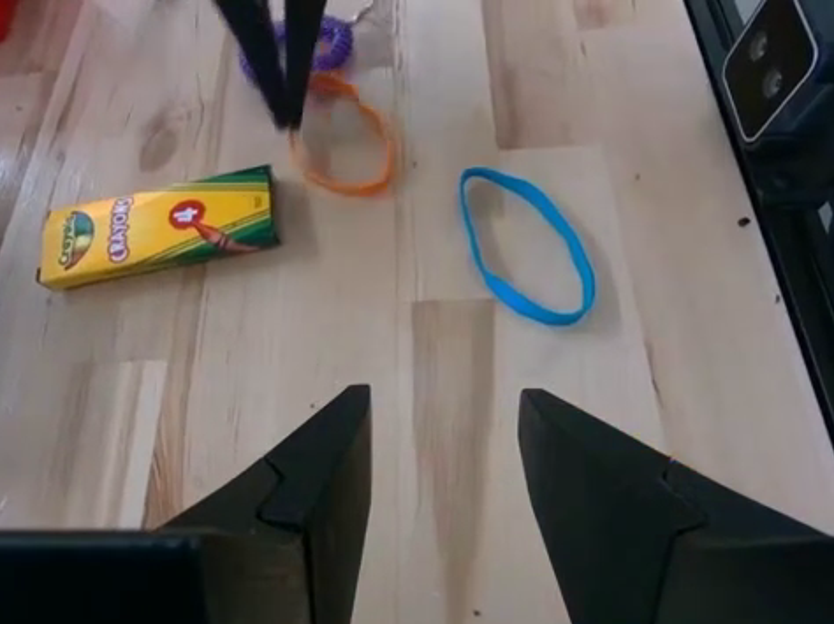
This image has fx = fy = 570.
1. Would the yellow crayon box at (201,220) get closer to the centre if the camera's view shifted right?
no
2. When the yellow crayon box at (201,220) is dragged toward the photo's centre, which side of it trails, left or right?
left
